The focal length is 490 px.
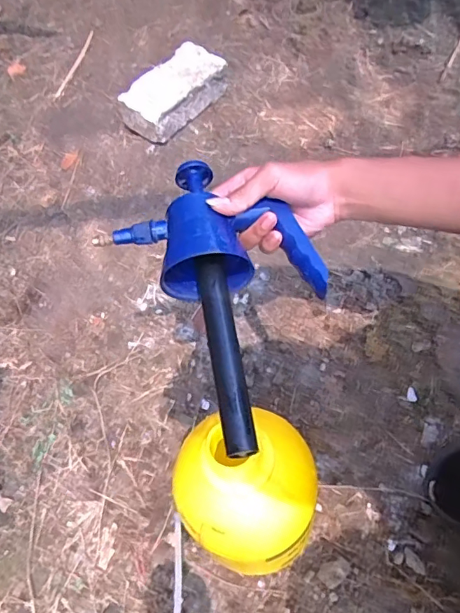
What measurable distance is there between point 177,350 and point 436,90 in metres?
0.68

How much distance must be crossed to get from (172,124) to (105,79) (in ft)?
0.85

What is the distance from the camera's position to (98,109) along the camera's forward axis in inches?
37.94

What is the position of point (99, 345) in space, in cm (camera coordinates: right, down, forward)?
(-18.8, 5.7, 70.6)

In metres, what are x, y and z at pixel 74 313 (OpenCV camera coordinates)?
(-0.232, 0.010, 0.733)

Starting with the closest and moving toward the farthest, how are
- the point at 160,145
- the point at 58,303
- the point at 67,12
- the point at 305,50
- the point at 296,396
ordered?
the point at 296,396, the point at 58,303, the point at 160,145, the point at 305,50, the point at 67,12

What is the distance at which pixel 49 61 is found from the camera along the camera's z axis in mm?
1052

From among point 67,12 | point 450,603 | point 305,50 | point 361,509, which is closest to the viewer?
point 450,603

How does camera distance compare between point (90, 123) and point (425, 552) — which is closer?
point (425, 552)

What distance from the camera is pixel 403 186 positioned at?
1.274 ft

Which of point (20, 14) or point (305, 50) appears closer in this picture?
point (305, 50)

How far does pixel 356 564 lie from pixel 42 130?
2.920ft

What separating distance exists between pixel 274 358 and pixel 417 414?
7.59 inches

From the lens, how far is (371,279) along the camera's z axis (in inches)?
27.53

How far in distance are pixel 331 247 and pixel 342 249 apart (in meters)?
0.02

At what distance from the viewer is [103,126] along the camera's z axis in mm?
934

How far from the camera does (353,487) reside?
56.3 cm

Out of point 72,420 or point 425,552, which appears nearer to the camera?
point 425,552

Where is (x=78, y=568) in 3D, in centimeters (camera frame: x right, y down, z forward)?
(-17.1, 29.5, 55.7)

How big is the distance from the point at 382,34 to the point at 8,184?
2.621 feet

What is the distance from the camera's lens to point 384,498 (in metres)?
0.55

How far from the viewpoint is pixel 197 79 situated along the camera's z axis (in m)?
0.87

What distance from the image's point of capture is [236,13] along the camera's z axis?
109.7 centimetres
